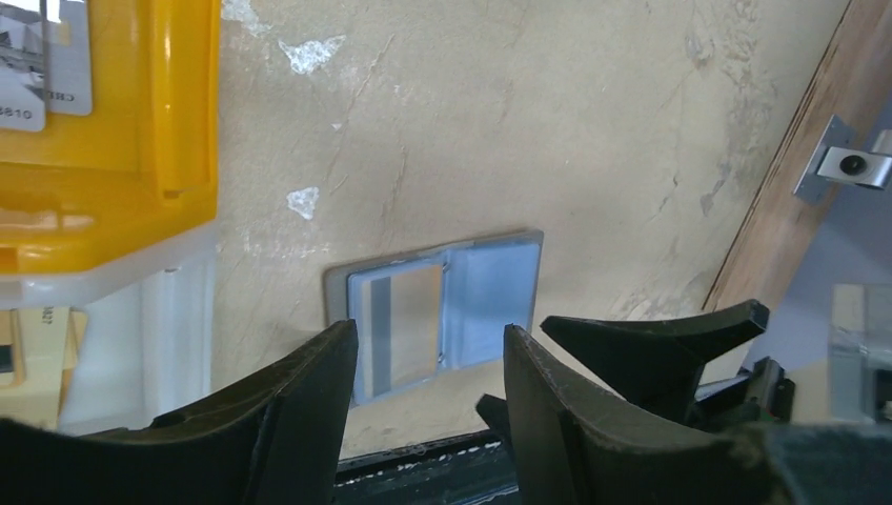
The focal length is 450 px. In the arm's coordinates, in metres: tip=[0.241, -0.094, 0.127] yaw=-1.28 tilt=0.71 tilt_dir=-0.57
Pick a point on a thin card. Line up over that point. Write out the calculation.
Thin card: pixel (69, 83)
Spot straight below the gripper: (312, 227)
Offset right in the image ≈ -0.084 m
Offset up in the image ≈ 0.073 m
Image right, in the arm's axes = (cos(yaw), sin(yaw)) = (cos(-1.28), sin(-1.28)) = (0.287, -0.958)
Image up, in the arm's axes = (-sin(yaw), cos(yaw)) = (0.958, 0.287)
Move = offset right × image right + offset up × image up = -0.084 × (0.287, -0.958) + 0.073 × (0.958, 0.287) = (0.046, 0.101) m
Goal = tip + move = (0.241, -0.094) + (0.046, 0.101) = (0.287, 0.007) m
Length of the move = √(0.046² + 0.101²) = 0.111 m
Lined up to begin with (within 0.02 m)? 0.111 ≥ 0.02, so no
